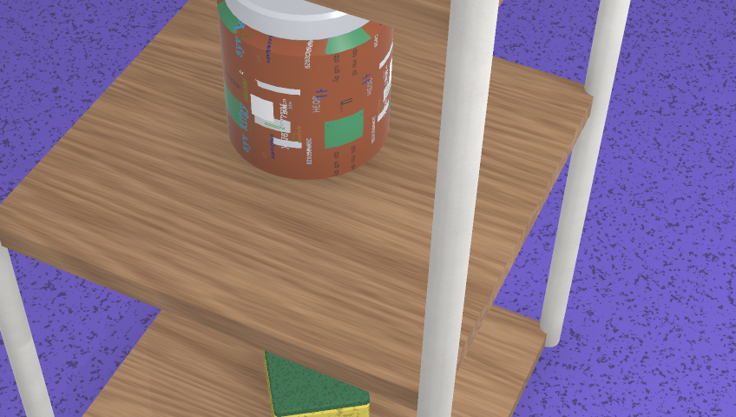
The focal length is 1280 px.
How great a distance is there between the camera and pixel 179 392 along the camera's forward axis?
0.833 metres

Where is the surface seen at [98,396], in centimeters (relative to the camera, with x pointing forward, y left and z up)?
(82.9, 17.4, -12.2)

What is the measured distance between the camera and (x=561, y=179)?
0.993 m

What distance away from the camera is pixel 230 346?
0.859m

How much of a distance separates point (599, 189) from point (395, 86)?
31.8 centimetres

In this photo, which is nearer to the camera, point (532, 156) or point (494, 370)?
point (532, 156)

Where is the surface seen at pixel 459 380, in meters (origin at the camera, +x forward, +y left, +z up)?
(0.843, -0.060, -0.113)

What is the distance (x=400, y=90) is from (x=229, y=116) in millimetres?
106

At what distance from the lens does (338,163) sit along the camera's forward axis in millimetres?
654

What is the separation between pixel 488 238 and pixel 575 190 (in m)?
0.147

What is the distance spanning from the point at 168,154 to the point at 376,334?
0.161m

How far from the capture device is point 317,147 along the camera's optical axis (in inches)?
25.26

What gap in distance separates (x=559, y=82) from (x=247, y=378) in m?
0.287

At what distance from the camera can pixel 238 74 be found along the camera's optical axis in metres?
0.625

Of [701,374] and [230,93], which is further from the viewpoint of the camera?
[701,374]

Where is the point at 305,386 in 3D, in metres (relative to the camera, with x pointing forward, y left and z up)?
(0.792, 0.039, -0.110)

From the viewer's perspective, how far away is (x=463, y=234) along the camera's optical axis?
1.586 ft

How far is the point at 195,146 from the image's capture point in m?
0.682

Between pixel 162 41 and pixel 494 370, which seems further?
pixel 494 370

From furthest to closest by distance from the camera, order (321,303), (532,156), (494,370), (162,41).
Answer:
(494,370) > (162,41) > (532,156) > (321,303)

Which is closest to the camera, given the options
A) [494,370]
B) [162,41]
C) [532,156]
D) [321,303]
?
[321,303]

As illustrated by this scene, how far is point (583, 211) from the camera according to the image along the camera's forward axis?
0.785m

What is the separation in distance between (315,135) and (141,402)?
27.7 centimetres
